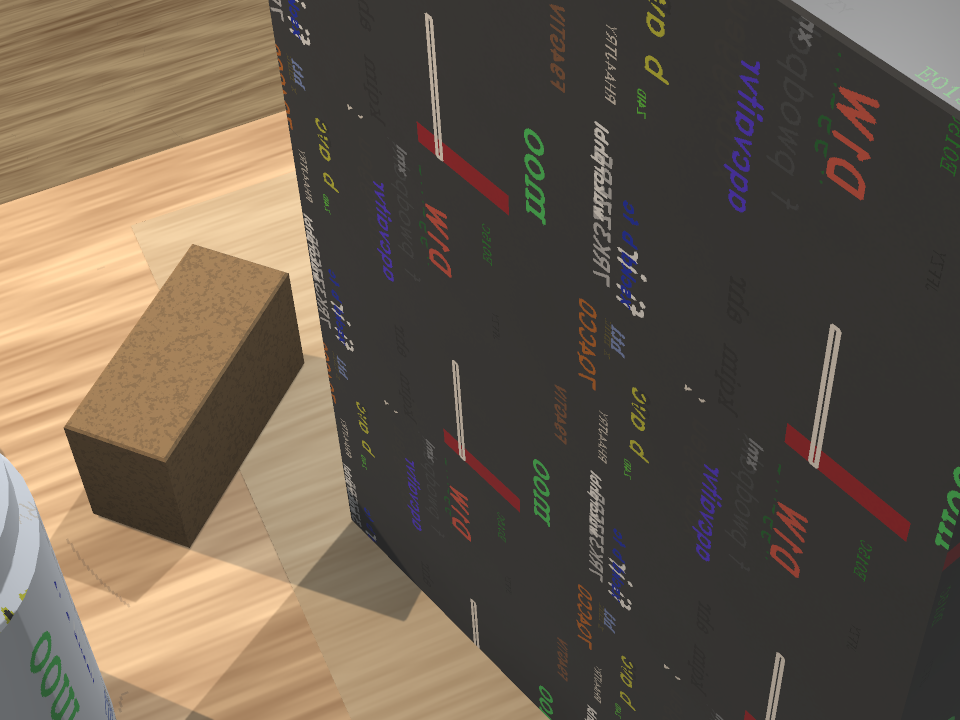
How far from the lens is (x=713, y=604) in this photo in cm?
41.6

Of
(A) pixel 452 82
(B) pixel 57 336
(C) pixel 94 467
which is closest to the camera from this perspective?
(A) pixel 452 82

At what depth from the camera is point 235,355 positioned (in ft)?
1.895

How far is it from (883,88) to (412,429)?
0.250 m

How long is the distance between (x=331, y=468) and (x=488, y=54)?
26.5cm

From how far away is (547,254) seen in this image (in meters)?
0.389

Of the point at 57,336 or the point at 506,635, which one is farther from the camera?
the point at 57,336

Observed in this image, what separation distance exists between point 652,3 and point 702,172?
0.105 ft

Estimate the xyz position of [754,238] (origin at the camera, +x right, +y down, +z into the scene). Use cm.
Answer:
(4.7, -2.1, 32.4)

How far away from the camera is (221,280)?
596 millimetres

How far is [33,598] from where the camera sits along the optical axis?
17.98 inches

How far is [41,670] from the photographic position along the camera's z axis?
470mm

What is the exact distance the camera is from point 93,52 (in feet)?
7.093

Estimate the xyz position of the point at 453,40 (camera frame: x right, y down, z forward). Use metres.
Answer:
(-0.005, -0.063, 0.371)

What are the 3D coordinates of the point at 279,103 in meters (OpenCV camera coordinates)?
(-0.223, -0.285, 2.096)

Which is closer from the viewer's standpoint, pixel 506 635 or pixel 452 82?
pixel 452 82

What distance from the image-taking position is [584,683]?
50.7 centimetres

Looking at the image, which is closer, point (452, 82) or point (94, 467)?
point (452, 82)

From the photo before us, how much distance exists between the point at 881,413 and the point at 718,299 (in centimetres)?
3.9

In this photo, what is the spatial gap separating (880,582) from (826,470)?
2.5cm

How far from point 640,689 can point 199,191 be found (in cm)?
29.2

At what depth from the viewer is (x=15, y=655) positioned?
0.455m

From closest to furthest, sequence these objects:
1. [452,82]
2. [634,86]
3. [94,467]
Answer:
[634,86], [452,82], [94,467]
